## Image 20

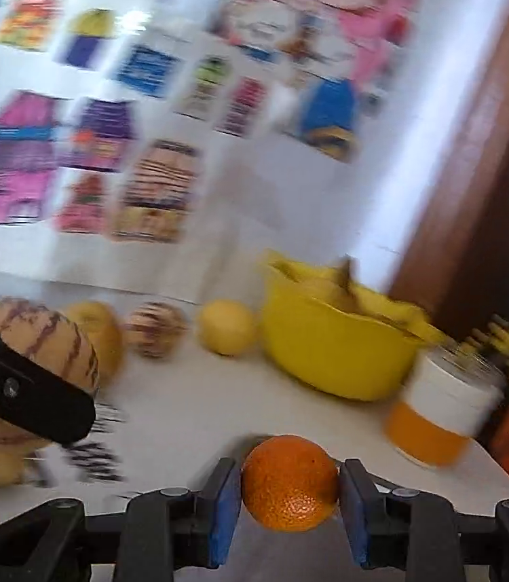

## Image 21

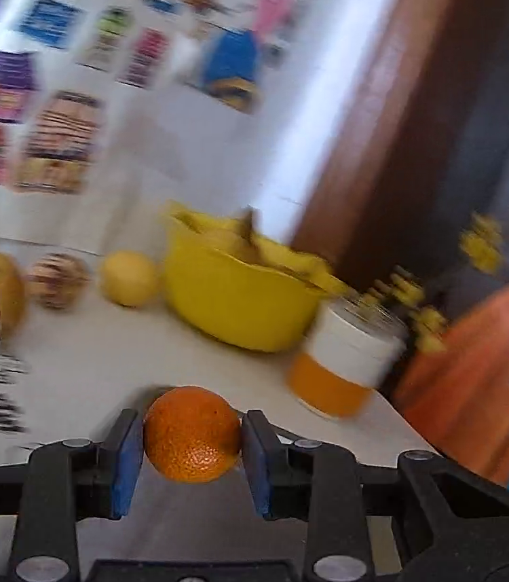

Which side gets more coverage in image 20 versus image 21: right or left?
left
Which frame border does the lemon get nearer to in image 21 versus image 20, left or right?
left
